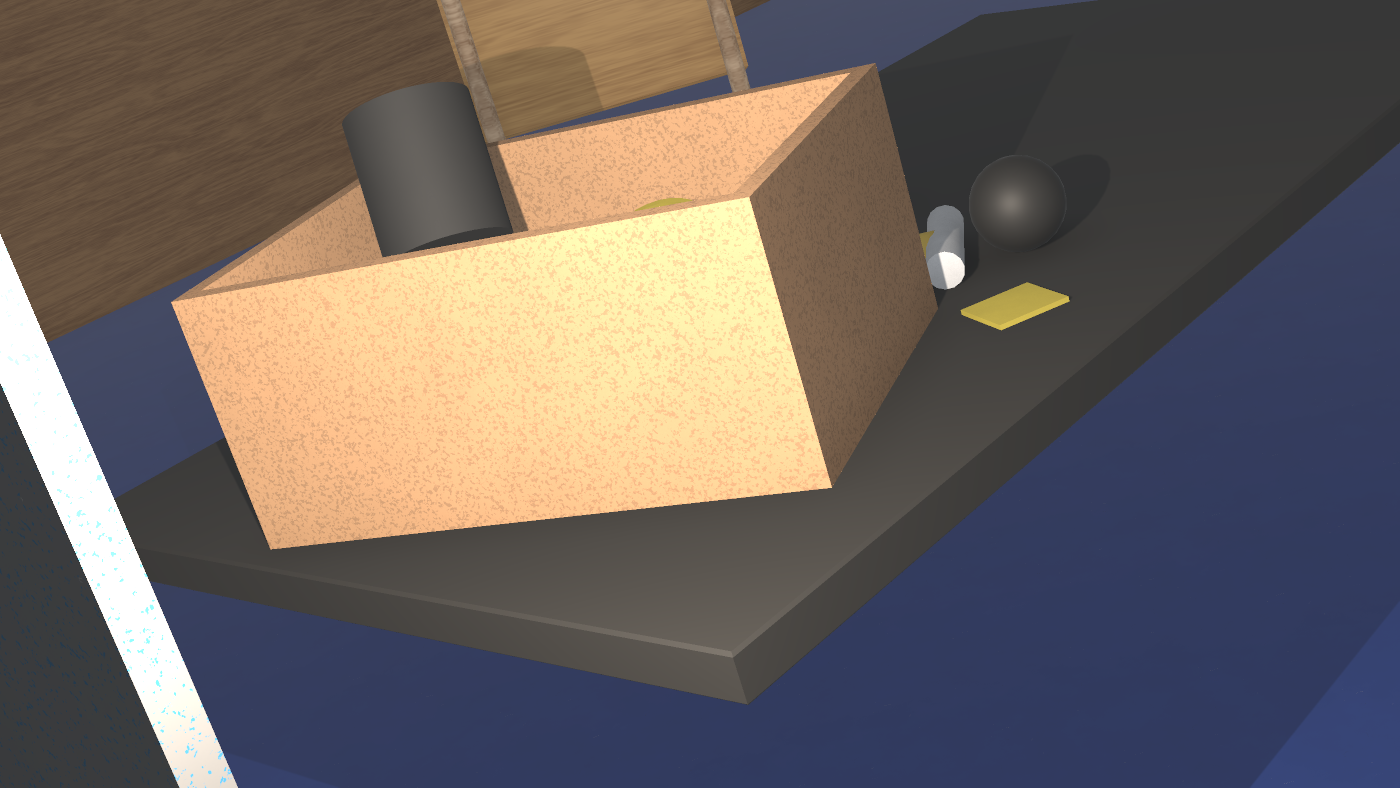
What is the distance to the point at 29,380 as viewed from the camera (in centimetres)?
62.3

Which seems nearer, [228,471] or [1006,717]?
[228,471]

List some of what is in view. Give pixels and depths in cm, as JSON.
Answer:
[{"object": "mug", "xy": [425, 169], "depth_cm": 118.8}]

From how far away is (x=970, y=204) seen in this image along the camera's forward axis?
4.272ft

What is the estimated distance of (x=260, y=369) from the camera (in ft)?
3.72

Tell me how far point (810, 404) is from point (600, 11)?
6.247 ft

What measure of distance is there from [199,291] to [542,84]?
1768mm

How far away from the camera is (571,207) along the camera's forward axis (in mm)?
1300

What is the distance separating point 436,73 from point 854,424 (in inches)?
186.08

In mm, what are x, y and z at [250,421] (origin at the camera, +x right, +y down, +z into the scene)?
(-274, 17, 1152)

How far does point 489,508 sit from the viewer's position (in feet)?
3.67

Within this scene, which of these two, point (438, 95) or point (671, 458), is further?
point (438, 95)

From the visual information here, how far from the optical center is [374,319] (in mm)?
1089

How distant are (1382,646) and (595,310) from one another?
114.7 centimetres

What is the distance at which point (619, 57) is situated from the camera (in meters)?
2.85

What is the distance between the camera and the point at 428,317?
107.6cm

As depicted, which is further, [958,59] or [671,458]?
[958,59]

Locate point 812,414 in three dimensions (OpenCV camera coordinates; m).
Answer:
(0.061, 0.011, 1.021)
